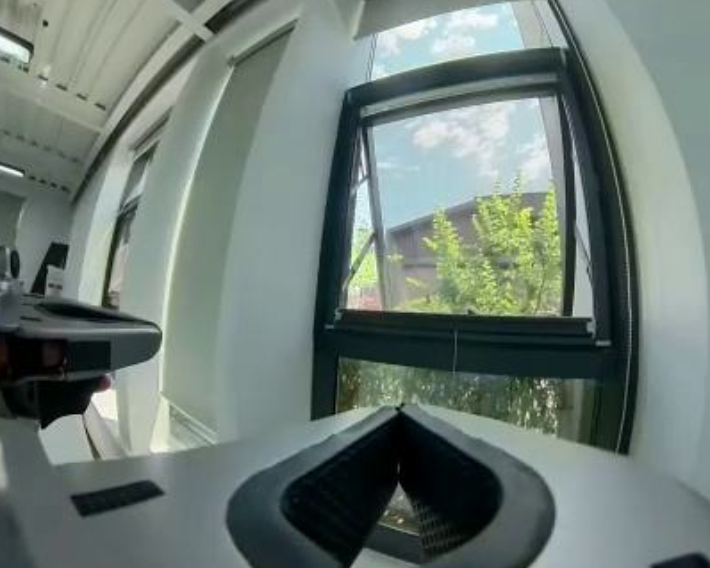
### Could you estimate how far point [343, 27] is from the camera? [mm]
~782 millimetres

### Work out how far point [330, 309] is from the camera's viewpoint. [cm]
~75.7 centimetres

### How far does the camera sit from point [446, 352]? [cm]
~59.1 centimetres

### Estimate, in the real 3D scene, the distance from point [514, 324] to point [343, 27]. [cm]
~115.2 centimetres

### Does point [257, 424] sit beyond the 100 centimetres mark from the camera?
no

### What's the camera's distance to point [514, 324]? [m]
~0.518 metres

